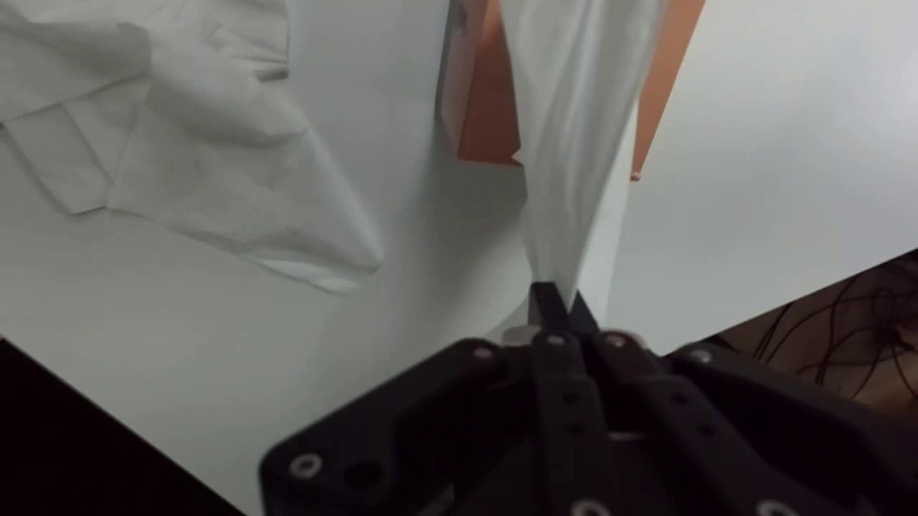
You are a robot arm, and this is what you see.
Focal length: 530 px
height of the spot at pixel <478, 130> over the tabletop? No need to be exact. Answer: It's 12 cm up.
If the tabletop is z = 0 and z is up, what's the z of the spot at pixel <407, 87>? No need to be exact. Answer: It's 0 cm up.
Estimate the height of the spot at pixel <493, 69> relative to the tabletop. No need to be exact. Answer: It's 12 cm up.
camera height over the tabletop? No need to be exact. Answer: The camera is at 40 cm.
